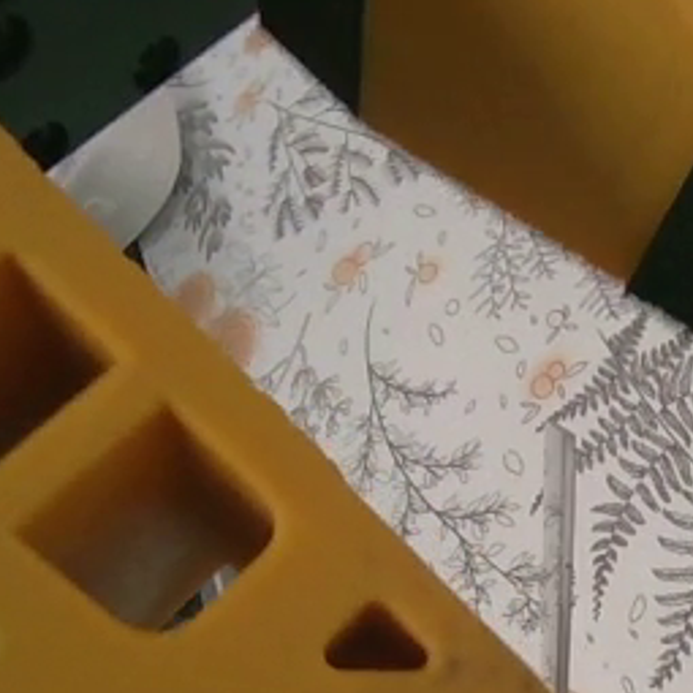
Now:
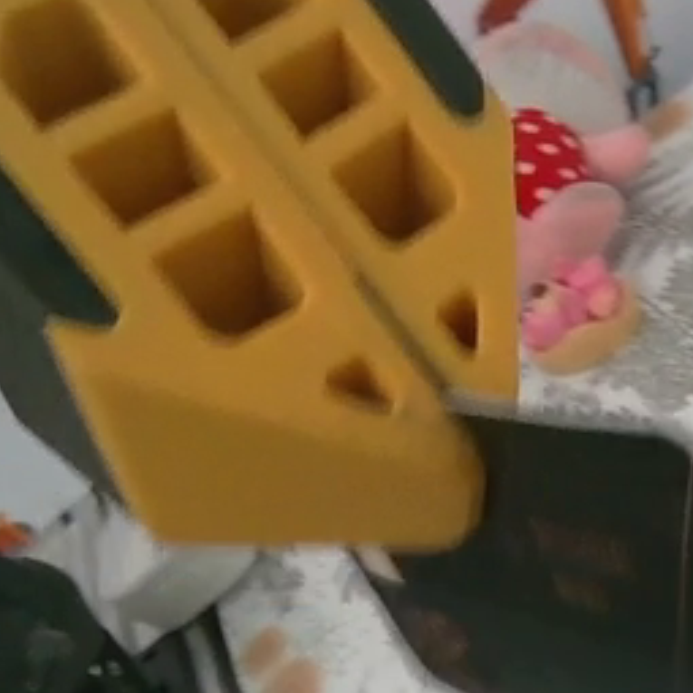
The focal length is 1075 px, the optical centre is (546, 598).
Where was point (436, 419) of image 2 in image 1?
moved
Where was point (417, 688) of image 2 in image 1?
[360, 340]
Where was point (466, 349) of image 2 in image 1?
moved
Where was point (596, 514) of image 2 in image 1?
moved
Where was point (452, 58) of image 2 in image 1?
moved
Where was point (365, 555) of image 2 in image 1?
moved
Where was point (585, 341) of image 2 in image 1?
out of view
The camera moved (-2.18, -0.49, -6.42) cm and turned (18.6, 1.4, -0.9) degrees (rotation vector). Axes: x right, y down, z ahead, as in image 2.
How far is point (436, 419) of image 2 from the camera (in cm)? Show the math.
Same point in image 1: it moved, so can't triangulate
Depth by eye ≈ 10.1 cm
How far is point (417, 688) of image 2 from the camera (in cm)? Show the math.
Same point in image 1: (360, 340)
Lens distortion: small
With the camera's turn undone = (360, 340) rotated by (-18.6, -1.4, 0.9) degrees = (339, 691)
Shift in x = 339 - 417 = -78 px
Pixels from centre = 339 - 546 = -207 px
Depth = (focal length * move right - pixels from centre * move ahead) / shift = (1075 * (-2.18) - (-207) * (-6.42)) / (-78) = (-2343.5 - 1328.94) / (-78) = -3672.44 / (-78) = 47.1 cm
